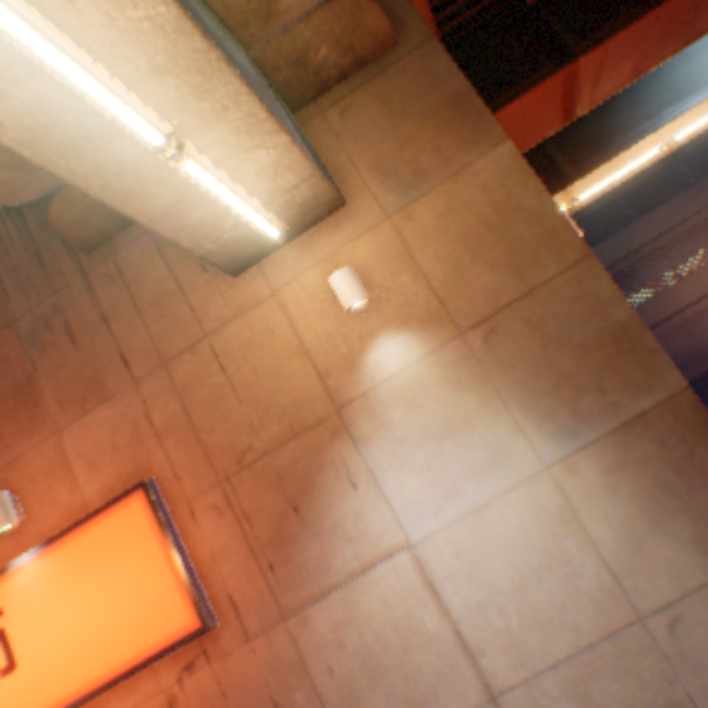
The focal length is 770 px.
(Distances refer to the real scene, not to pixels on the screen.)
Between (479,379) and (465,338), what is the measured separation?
433 millimetres

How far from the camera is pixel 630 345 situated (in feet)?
24.2

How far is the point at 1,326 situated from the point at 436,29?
7394 mm

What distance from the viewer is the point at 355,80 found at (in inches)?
333

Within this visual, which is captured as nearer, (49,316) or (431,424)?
(431,424)

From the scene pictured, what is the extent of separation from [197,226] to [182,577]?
11.9ft

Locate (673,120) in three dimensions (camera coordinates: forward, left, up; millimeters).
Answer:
(16261, -6808, 5059)

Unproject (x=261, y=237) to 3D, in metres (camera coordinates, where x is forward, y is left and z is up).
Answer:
(7.95, 0.99, 1.25)

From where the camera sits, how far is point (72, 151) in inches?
207

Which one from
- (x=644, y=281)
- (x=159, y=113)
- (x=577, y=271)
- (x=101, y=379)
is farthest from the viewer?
(x=644, y=281)

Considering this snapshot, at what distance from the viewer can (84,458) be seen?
869cm

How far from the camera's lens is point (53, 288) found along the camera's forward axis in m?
9.11

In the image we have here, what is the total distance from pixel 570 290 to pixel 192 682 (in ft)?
18.0

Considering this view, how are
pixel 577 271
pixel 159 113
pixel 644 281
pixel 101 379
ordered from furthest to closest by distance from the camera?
pixel 644 281, pixel 101 379, pixel 577 271, pixel 159 113

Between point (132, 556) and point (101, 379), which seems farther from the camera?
point (101, 379)

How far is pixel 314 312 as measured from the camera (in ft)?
26.9

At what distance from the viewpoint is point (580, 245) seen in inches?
299

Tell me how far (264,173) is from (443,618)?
449 cm

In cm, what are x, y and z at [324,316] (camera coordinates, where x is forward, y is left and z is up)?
(818, 34, 43)

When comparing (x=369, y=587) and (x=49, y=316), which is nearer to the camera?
(x=369, y=587)

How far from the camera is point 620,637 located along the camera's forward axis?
7086 mm

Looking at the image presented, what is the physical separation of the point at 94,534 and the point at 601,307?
577 centimetres

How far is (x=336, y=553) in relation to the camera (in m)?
7.82
